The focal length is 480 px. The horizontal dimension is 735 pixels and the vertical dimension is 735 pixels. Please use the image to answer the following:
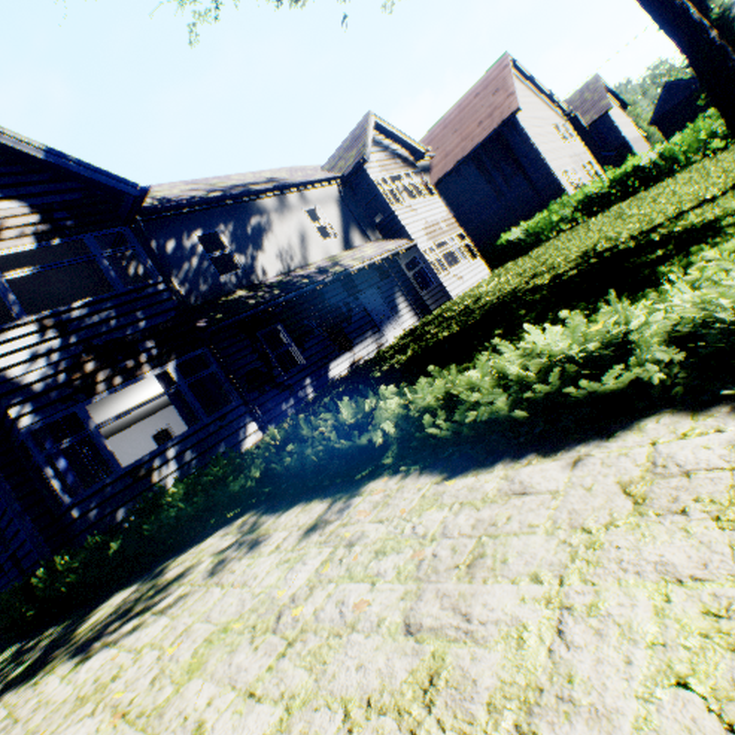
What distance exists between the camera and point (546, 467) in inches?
128

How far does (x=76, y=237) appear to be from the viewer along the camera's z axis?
10.1 meters

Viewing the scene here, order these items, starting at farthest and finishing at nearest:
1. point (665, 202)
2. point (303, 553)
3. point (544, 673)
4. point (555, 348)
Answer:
point (665, 202) → point (303, 553) → point (555, 348) → point (544, 673)

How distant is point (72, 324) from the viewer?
9.35m

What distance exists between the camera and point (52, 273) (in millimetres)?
17518

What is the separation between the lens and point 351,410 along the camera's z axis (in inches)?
204

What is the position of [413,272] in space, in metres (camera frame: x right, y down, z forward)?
(1.86, -4.02, 19.83)

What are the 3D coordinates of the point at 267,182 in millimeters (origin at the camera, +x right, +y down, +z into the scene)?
(-3966, -7294, 18181)

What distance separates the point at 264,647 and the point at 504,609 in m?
1.55

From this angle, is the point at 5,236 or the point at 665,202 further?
the point at 665,202

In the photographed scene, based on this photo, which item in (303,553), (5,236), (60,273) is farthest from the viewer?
(60,273)

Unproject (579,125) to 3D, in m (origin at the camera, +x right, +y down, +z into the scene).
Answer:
(21.36, -24.70, 48.95)

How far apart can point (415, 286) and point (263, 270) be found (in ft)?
24.2

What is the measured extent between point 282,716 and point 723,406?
113 inches

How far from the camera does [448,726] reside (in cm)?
183

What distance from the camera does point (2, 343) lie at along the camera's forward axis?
8.41 m

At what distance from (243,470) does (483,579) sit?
4406 millimetres

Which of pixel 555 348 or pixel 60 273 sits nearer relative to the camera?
pixel 555 348

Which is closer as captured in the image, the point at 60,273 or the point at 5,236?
the point at 5,236

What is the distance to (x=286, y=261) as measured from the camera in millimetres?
15713

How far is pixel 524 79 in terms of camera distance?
32.1 meters

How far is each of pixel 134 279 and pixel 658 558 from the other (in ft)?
41.2

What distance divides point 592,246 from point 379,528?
10.5m
